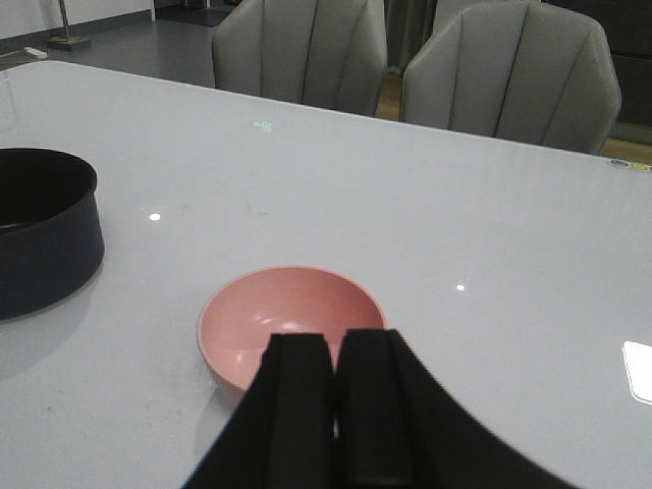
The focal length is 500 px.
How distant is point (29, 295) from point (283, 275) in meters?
0.210

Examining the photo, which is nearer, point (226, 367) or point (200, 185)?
point (226, 367)

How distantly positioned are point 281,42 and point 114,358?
1.139 m

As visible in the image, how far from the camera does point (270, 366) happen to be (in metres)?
0.100

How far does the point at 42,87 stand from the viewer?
0.921 m

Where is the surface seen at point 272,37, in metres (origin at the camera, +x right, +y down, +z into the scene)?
(-0.134, -0.524, 1.350)

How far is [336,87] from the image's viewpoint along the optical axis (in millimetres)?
1335

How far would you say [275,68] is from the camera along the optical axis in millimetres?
1381

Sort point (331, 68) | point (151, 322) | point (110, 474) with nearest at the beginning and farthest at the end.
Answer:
point (110, 474)
point (151, 322)
point (331, 68)

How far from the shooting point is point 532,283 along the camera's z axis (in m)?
0.521

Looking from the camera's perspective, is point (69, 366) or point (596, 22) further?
point (596, 22)

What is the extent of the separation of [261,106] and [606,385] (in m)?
0.715

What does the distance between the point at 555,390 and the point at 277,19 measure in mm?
1202

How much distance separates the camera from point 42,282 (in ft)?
1.373

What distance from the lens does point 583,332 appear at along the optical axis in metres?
0.464

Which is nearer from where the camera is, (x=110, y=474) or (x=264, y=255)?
(x=110, y=474)

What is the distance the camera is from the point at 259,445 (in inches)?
3.08

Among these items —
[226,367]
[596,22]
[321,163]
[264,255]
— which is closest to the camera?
[226,367]

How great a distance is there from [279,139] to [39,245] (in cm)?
45.9

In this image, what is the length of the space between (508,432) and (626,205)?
1.527 feet

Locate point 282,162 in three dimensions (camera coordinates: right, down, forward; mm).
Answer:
(-58, -102, 727)

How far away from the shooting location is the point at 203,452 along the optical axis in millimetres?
334

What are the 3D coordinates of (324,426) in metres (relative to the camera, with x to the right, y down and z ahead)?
(0.000, 0.032, 0.084)
